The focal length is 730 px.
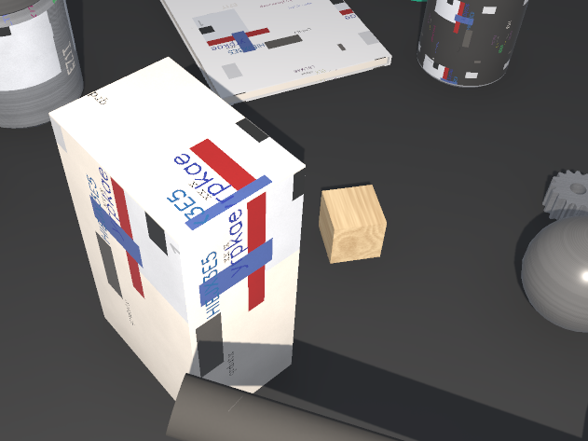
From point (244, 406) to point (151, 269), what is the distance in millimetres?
90

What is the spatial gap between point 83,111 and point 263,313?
0.126 metres

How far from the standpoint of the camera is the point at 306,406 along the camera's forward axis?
400mm

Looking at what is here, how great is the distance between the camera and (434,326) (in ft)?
1.438

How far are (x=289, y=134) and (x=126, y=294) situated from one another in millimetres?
223

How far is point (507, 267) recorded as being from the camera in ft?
1.544

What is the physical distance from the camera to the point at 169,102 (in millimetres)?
320

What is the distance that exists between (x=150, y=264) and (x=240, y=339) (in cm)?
6.9

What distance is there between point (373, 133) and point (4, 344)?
0.973 feet

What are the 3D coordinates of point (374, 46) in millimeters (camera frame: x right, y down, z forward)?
(66, -144, 607)

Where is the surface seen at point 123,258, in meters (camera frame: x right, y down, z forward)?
(-0.079, 0.018, 0.337)

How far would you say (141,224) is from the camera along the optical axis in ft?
0.956

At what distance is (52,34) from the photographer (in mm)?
498

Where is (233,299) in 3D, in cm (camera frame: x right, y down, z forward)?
(-2.7, 3.5, 32.4)

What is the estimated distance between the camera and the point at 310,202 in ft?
1.643

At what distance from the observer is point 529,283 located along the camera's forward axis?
0.420 meters

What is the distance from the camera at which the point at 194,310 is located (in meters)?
0.306
